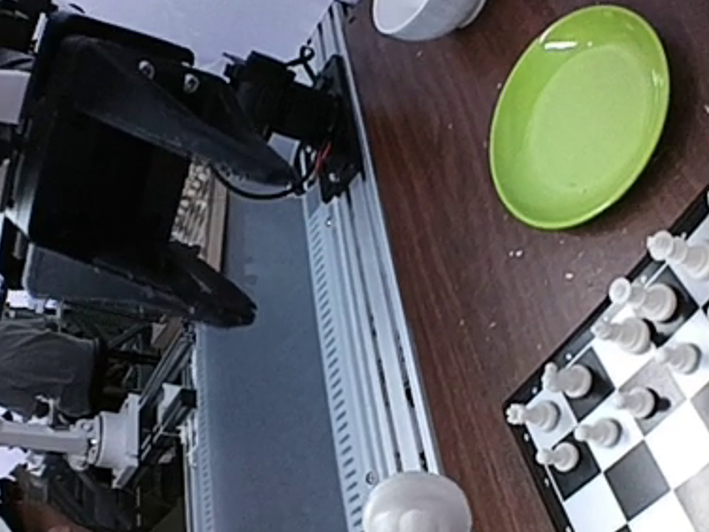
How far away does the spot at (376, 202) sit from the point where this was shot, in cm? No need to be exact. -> Roughly 60 cm from the viewpoint.
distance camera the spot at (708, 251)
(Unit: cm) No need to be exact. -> The depth is 27 cm.
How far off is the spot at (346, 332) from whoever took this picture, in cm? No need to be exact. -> 59 cm from the camera.
